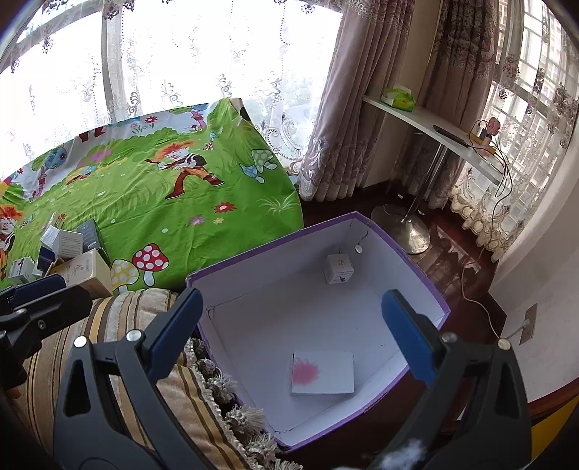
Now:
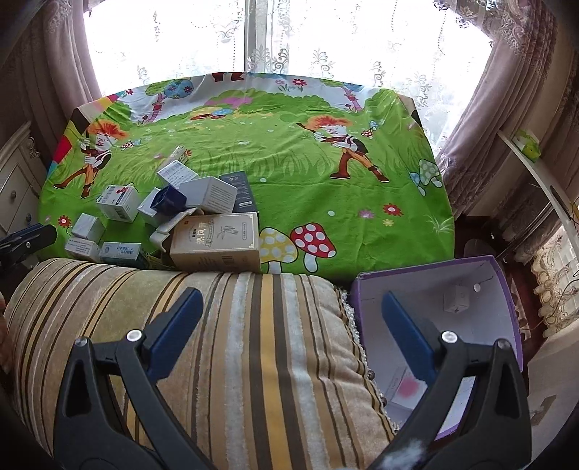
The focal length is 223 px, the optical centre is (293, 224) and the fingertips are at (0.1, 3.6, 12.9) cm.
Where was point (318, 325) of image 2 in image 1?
[133, 323]
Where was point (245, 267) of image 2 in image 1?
[96, 295]
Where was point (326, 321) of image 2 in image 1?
[141, 320]
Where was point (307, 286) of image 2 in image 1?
[135, 296]
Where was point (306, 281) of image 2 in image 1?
[137, 293]
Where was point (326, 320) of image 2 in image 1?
[142, 319]
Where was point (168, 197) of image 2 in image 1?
[44, 256]
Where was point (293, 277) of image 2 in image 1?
[129, 293]
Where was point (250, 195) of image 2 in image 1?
[95, 237]
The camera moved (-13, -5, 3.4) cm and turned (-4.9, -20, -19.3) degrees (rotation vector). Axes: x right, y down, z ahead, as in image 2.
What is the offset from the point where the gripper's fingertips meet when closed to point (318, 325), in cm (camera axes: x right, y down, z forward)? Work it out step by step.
Match in image 1: (133, 323)
Lens distortion: too large to triangulate
Estimated depth ≈ 17.0 cm
Right of the camera ≈ 2.1 cm
Down from the camera ≈ 8.3 cm
Offset = (right, down, depth) - fingertips = (2.1, 8.3, 17.0) - (0.1, 3.6, 12.9) = (2.0, 4.7, 4.1) cm
Between the fingers? no
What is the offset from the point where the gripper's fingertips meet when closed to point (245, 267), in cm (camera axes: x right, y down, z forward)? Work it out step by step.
Match in image 1: (96, 295)
Lens distortion: large, but it has little effect on this depth
With the camera's turn undone = (96, 295) rotated by (4.9, 20, 19.3) degrees = (199, 220)
Disparity in y = 220 - 267 = -47 px
Pixels from centre = 220 - 224 = -4 px
Depth = (focal length × move down - pixels from centre × move ahead) / disparity = (223 × (-5) - (-4) × 3.4) / (-47) = (-1115 - (-13.6)) / (-47) = -1101.4 / (-47) = 23.4 cm
Right of the camera = (x - centre x) × depth / focal length = (245 - 293) × 23.4 / 223 = -5.0 cm
Down from the camera = (y - centre y) × depth / focal length = (267 - 224) × 23.4 / 223 = 4.5 cm
Offset = (right, down, depth) - fingertips = (-5.0, 4.5, 23.4) - (0.1, 3.6, 12.9) = (-5.1, 0.9, 10.5) cm
Between the fingers? no
